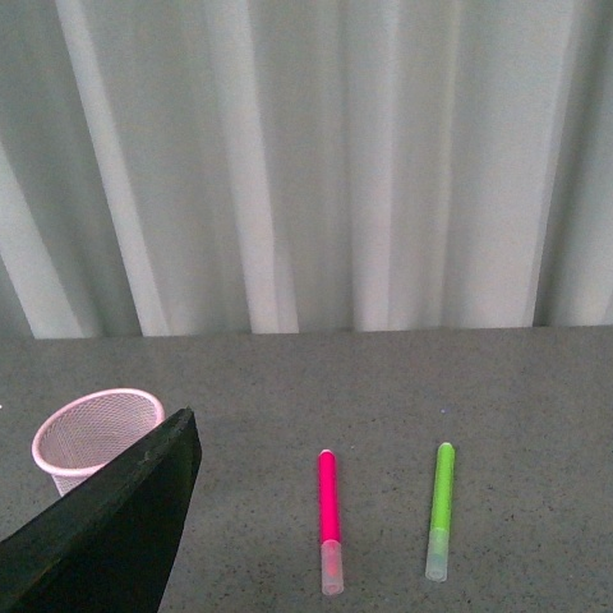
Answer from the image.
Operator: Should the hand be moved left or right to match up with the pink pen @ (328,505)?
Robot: left
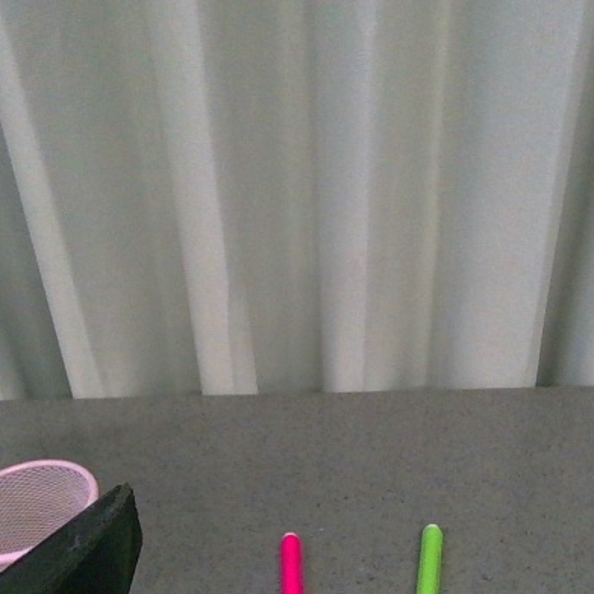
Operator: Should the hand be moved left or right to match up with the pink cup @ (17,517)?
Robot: left
